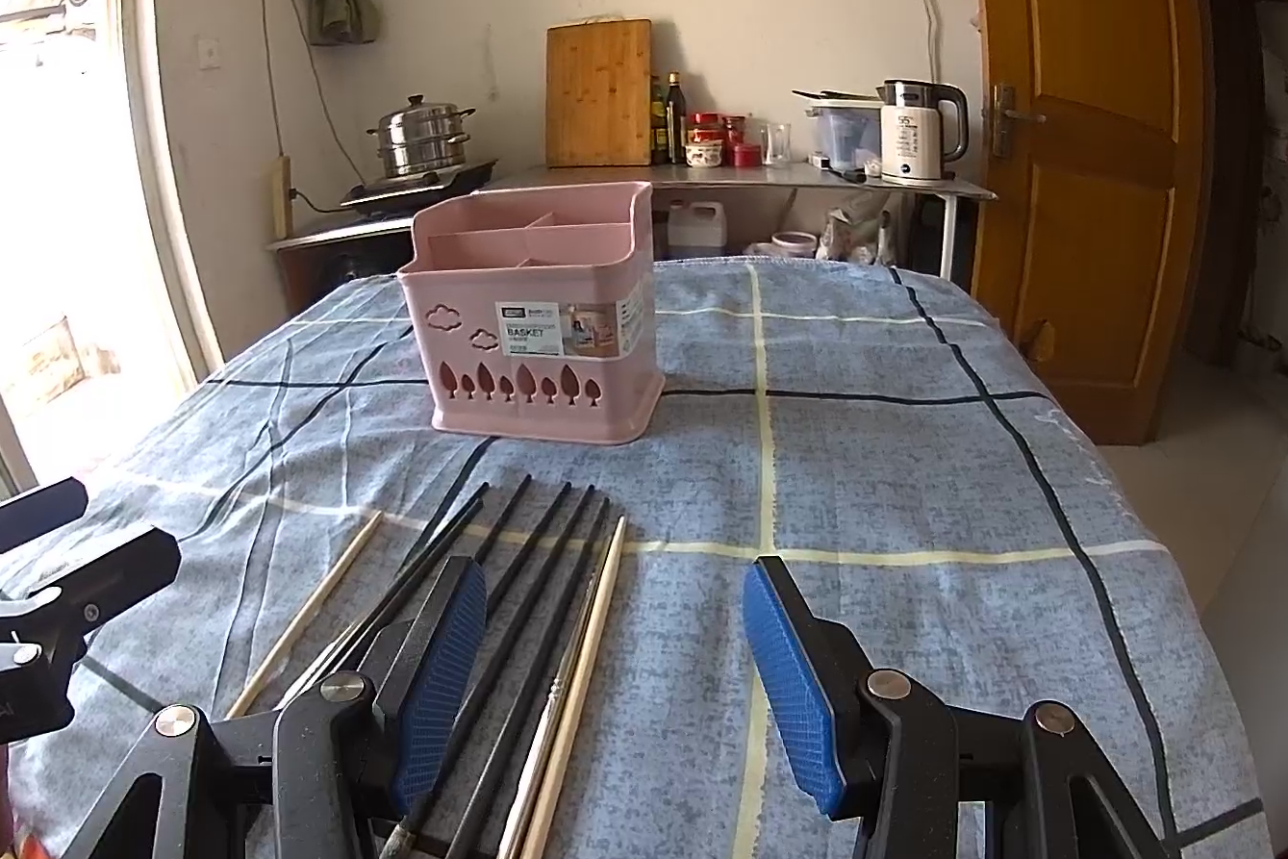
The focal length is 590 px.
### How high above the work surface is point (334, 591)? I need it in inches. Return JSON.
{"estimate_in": 0.0}

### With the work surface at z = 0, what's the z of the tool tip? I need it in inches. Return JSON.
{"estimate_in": 3.6}

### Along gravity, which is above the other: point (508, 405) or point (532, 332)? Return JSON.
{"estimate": "point (532, 332)"}

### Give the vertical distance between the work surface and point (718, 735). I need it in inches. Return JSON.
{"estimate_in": 0.0}

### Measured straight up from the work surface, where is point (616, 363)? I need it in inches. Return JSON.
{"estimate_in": 1.8}

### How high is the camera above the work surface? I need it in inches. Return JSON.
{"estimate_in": 7.4}

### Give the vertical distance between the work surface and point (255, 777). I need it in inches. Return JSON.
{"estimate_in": 4.8}

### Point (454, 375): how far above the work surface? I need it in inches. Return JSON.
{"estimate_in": 1.3}

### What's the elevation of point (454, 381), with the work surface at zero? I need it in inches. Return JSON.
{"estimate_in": 1.1}

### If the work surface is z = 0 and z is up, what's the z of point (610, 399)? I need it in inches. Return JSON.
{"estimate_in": 0.9}

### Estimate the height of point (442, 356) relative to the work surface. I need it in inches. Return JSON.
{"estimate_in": 1.9}

